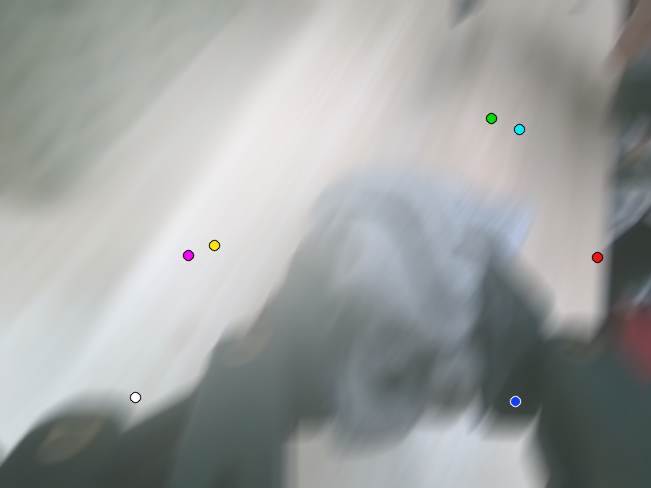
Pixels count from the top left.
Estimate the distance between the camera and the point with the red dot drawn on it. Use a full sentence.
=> The distance from the camera to the point with the red dot drawn on it is 20.2 cm.
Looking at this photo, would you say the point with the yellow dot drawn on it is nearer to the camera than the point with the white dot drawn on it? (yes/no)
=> no
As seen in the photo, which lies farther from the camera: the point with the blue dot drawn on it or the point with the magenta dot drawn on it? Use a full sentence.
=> Measured from the camera, the farther of the point with the blue dot drawn on it and the point with the magenta dot drawn on it is the point with the magenta dot drawn on it.
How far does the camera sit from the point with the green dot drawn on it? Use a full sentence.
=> The distance from the camera to the point with the green dot drawn on it is 21.3 cm.
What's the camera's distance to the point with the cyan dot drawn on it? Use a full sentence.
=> In this image, the depth of the point with the cyan dot drawn on it is roughly 21.8 cm.
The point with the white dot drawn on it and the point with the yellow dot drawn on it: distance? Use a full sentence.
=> The point with the white dot drawn on it and the point with the yellow dot drawn on it are 4.8 cm apart.
